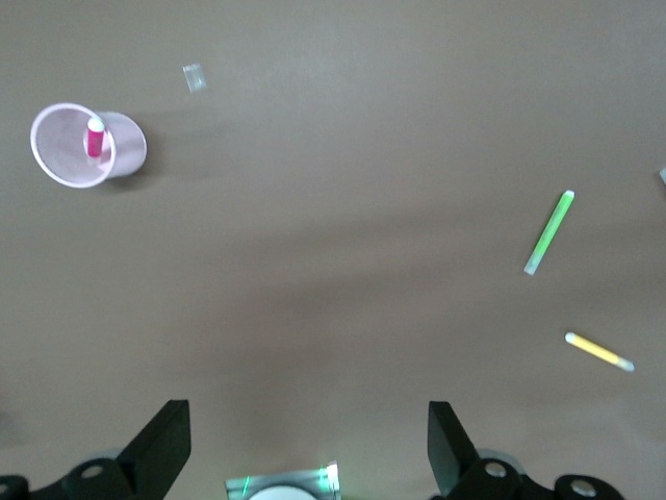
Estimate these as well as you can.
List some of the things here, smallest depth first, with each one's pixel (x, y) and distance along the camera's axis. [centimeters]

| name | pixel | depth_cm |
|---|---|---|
| pink marker | [96, 128] | 43.6 |
| white plastic cup | [58, 132] | 47.2 |
| clear plastic piece | [194, 75] | 51.8 |
| green marker | [564, 203] | 57.8 |
| yellow marker | [603, 353] | 65.2 |

